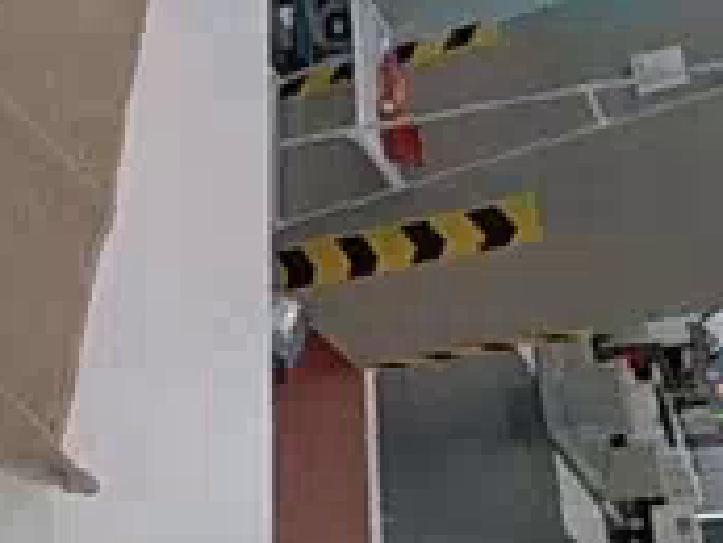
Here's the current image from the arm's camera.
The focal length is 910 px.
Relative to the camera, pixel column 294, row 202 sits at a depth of 2.7m.
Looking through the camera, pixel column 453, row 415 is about 4.4m away.
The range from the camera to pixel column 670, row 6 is 2.5m.
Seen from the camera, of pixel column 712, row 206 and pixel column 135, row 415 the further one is pixel column 712, row 206.
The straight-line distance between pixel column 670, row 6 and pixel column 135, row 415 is 2.3m.
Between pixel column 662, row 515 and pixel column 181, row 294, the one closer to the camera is pixel column 181, row 294.
